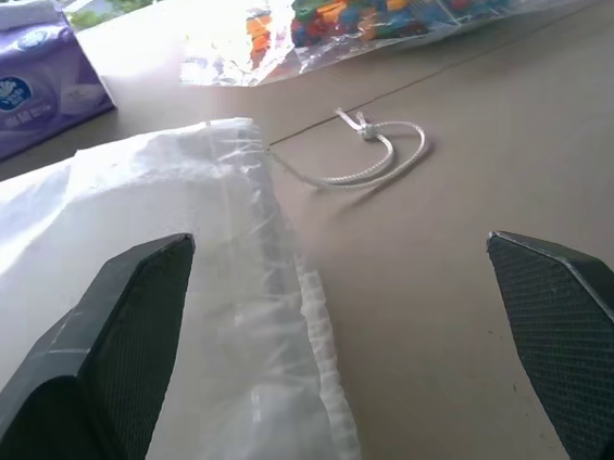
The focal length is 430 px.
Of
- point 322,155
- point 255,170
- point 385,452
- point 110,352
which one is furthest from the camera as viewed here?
point 322,155

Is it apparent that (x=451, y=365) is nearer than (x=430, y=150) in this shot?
Yes

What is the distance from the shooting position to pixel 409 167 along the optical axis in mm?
197

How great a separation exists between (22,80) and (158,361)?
0.273 metres

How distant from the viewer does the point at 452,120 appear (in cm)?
21.4

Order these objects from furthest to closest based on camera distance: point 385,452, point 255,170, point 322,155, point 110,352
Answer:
point 322,155 → point 255,170 → point 385,452 → point 110,352

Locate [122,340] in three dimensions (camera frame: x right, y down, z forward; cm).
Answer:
(-2.7, 1.6, 6.4)

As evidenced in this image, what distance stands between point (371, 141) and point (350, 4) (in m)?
0.105

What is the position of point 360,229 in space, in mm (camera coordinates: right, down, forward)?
(22, 0, 178)

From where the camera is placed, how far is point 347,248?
0.170 metres

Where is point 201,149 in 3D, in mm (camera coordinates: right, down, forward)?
(-37, -29, 150)

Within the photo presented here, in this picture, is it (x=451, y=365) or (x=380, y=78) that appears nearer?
(x=451, y=365)

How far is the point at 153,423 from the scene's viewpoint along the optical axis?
73 mm

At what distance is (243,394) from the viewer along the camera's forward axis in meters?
0.117

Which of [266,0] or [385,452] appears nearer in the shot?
[385,452]

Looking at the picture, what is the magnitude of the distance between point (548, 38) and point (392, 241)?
17.4 centimetres

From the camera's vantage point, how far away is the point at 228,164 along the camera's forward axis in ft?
0.490

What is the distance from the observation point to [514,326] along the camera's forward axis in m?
0.088

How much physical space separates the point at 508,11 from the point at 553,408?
0.268 metres

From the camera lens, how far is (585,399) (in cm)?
6.5

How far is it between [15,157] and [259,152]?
21.5 centimetres

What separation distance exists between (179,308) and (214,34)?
0.252m

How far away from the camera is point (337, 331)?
13.8 centimetres
